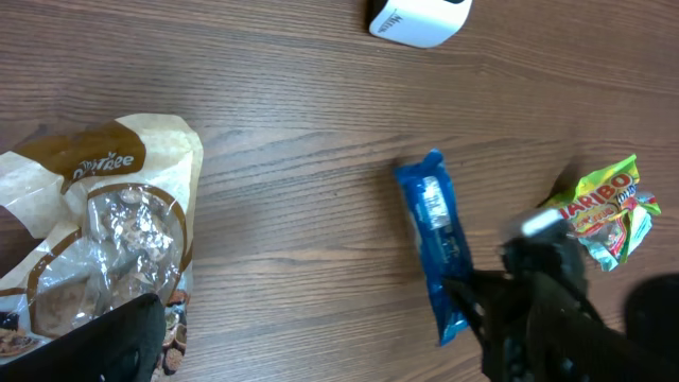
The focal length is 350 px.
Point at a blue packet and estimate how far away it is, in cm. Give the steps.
Pixel: (422, 178)
Opposite edges: (419, 252), (465, 240)
Apparent size = sqrt((465 - 419)^2 + (252 - 240)^2) = 48 px
Real size: about 4.8 cm
Depth = focal length * real size / apparent size = 350 * 4.8 / 48 = 35.0 cm
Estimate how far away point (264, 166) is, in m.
0.33
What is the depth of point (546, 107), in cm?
48.0
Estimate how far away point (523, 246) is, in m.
0.24
